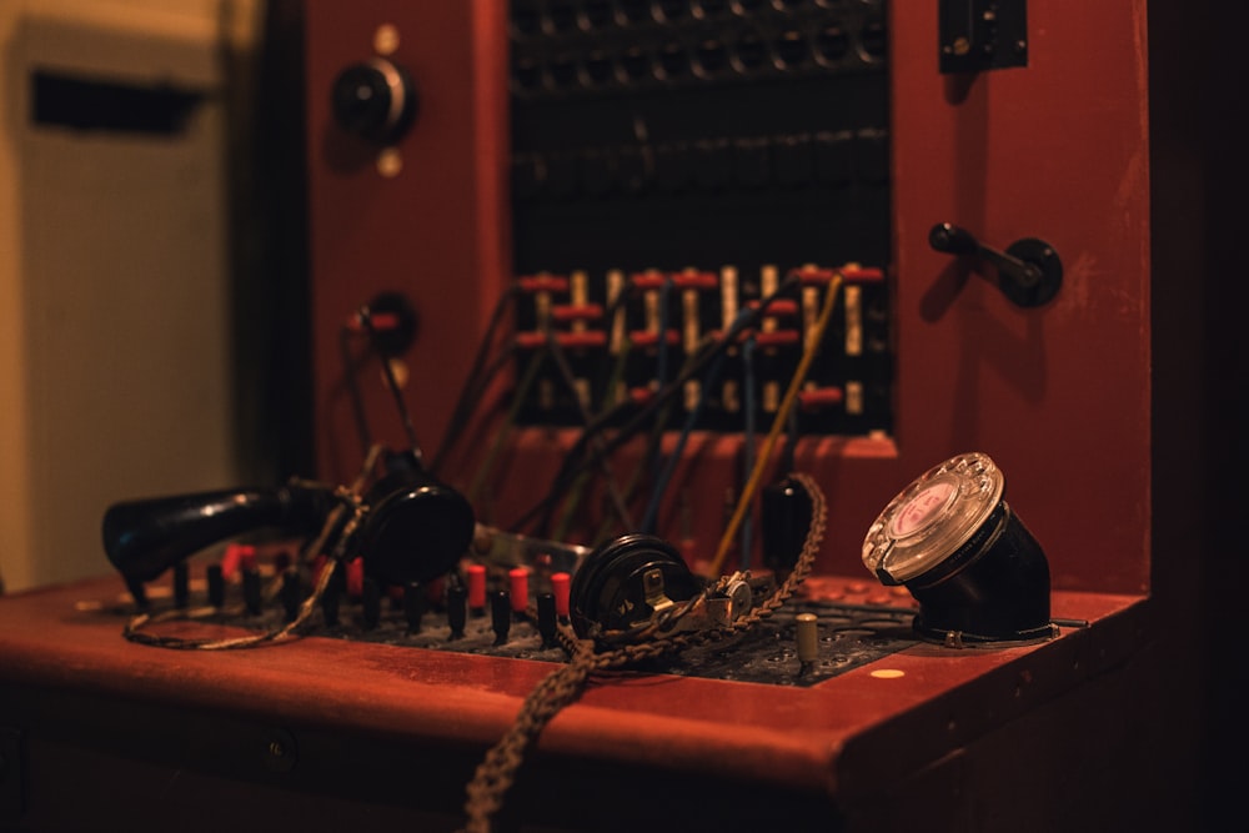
Prompt: The surface at (996, 395) from the black telephone receiver at (382, 540), distance? Answer in a sentence.
Response: As the crow flies, the surface at (996, 395) to the black telephone receiver at (382, 540) is 0.35 m.

Prompt: From the viewpoint of this shot, is the round black knob at (375, 100) under 1.1 m away? Answer yes or no.
Response: no

Prompt: need distance the black switch lever at (1012, 264) to the yellow cable at (776, 426)
Answer in a sentence.
Response: The 3D distance between the black switch lever at (1012, 264) and the yellow cable at (776, 426) comes to 0.17 m.

Prompt: Which of these is closer to the viewer: the yellow cable or the headphone earpiece at (627, 585)? Answer in a sentence.
Response: In the depth comparison of the yellow cable and the headphone earpiece at (627, 585), the closer one is the headphone earpiece.

Prompt: what depth is the black switch lever at
Answer in a sentence.
Response: Looking through the camera, the black switch lever is about 1.41 m away.

